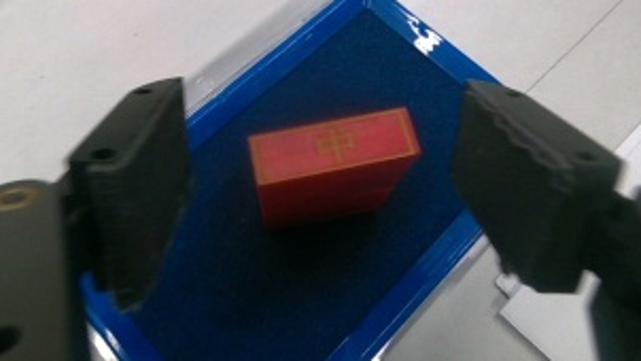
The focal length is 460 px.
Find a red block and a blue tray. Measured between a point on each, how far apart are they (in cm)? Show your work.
Red block: at (330, 164), depth ≈ 9.6 cm
Blue tray: at (270, 313), depth ≈ 11.8 cm
Gap across the image ≈ 4.1 cm
Depth gap = 11.8 - 9.6 = 2.2 cm
Straight-line distance = sqrt(gap across the image^2 + depth gap^2) = sqrt(4.1^2 + 2.2^2) = 4.7 cm
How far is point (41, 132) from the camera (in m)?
0.153
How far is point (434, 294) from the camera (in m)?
0.133
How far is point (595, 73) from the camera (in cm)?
16.1
